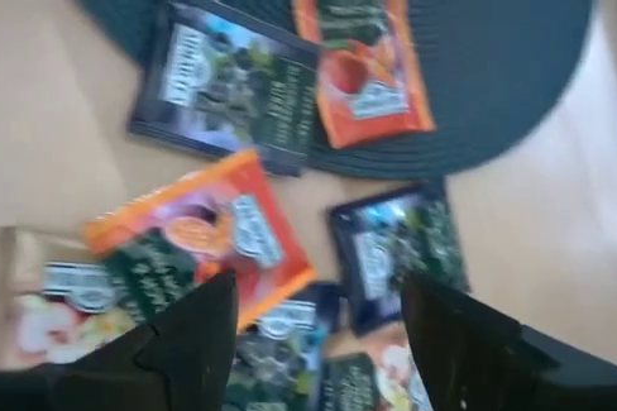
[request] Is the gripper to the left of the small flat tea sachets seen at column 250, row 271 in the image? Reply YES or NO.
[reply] NO
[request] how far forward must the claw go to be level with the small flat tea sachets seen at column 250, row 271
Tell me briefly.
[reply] 59 millimetres or so.
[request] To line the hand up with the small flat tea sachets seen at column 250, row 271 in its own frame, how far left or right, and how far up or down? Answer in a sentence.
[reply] You'd move 25 millimetres left and 22 millimetres down.
